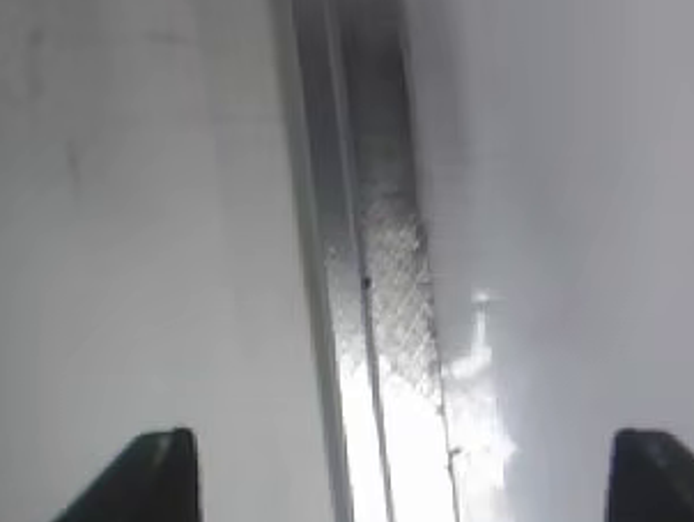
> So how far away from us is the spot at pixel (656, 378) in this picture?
0.183 meters.
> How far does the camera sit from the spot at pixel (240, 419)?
0.183 meters.
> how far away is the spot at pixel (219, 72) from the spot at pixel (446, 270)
0.047 meters.
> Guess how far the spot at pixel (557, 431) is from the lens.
0.184 meters.
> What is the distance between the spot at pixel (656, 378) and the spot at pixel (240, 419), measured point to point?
0.067 meters.
